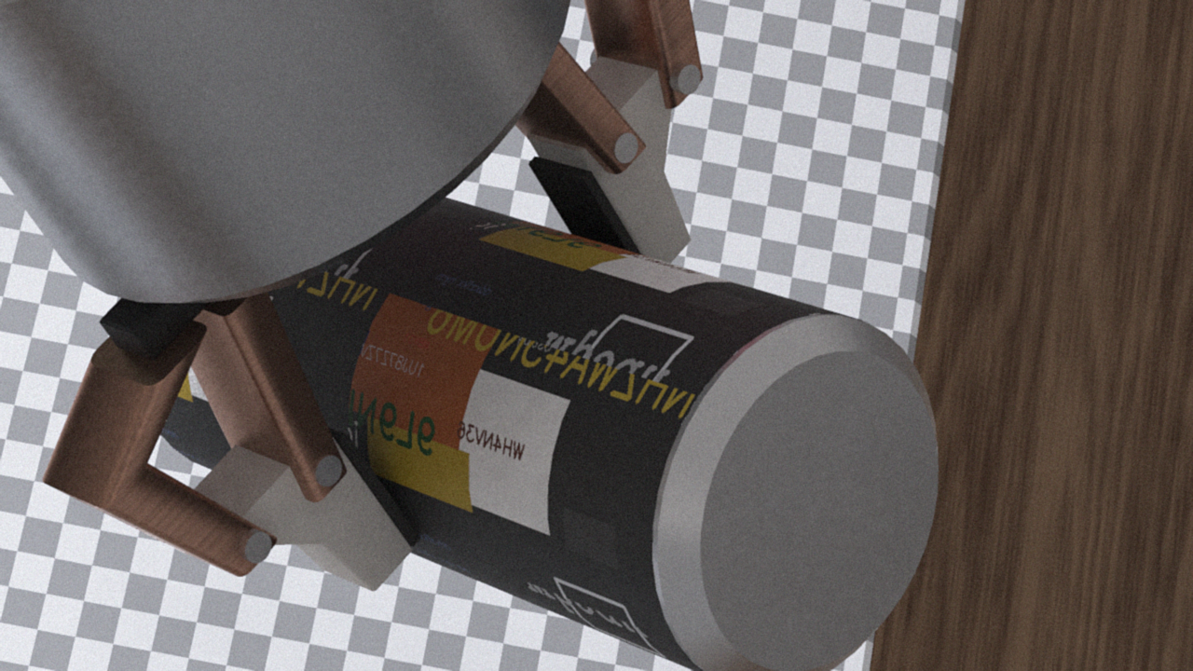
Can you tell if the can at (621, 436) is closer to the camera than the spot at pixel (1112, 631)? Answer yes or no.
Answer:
Yes
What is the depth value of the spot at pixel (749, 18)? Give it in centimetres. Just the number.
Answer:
90
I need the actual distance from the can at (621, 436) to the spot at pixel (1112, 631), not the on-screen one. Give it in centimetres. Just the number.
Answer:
113
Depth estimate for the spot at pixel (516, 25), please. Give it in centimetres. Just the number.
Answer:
47
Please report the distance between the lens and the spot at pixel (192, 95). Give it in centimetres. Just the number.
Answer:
45
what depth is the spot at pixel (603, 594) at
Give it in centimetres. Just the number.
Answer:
49
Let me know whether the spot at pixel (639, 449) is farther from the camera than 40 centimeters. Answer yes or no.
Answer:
Yes
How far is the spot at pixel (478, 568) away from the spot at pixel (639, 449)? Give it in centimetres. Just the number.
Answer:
5
